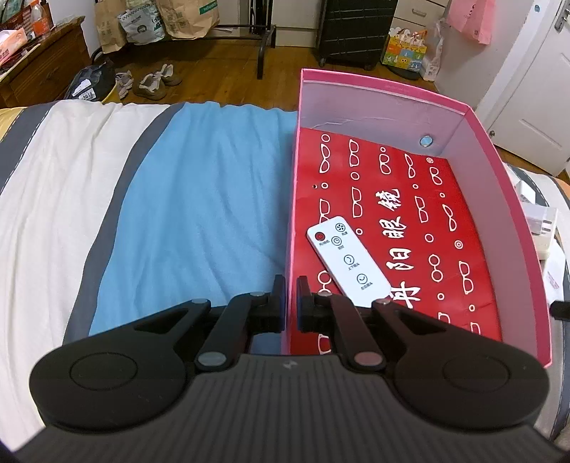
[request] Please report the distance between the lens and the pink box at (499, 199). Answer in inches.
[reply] 8.1 in
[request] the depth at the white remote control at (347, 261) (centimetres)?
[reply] 22.2 cm
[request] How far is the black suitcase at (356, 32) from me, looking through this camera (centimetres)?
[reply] 105.5 cm
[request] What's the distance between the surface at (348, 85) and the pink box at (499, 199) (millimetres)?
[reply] 198 mm
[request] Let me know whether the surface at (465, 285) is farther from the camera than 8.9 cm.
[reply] yes
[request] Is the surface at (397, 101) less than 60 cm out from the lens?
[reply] yes
